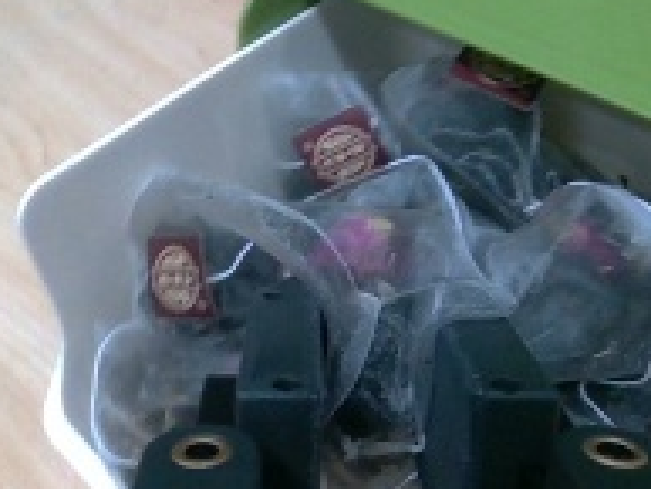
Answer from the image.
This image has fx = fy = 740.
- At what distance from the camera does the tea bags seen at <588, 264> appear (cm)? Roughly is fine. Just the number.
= 15
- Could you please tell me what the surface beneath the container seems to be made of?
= It seems to be made of light-coloured wood, or something with a wood-grain finish.
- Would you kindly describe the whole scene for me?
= A white container with a green piece over its top edge holds several translucent mesh sachets that look like tea bags, some with small dark red tags and some with pink contents showing through. It rests on a light wood-grain surface. The dark jaws of a gripper reach in from the bottom of the view.
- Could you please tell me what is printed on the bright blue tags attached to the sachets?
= The tags are actually dark red rather than bright blue, and they carry a pale round or oval emblem that is too blurry to read.
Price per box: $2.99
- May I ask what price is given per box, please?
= $2.99 per box
